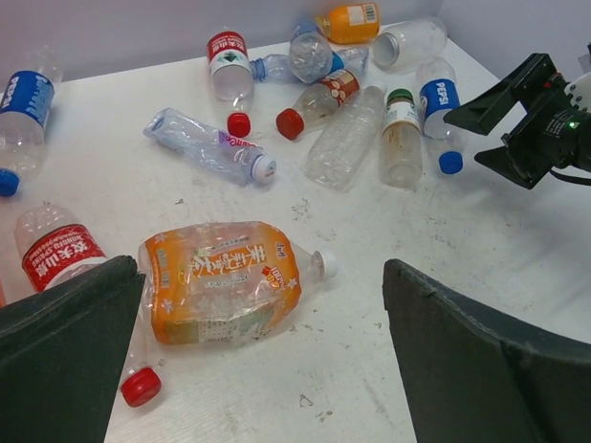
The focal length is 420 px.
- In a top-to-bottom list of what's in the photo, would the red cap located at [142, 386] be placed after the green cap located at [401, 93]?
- yes
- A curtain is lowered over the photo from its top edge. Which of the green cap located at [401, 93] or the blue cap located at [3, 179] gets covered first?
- the green cap
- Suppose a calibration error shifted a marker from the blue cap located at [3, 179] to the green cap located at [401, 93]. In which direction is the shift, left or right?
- right
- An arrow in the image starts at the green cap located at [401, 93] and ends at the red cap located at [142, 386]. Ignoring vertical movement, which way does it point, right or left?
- left
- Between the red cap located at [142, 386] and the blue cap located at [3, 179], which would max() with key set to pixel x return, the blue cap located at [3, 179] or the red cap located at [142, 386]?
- the red cap
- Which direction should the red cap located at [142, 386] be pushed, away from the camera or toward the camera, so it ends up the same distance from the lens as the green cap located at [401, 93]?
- away from the camera
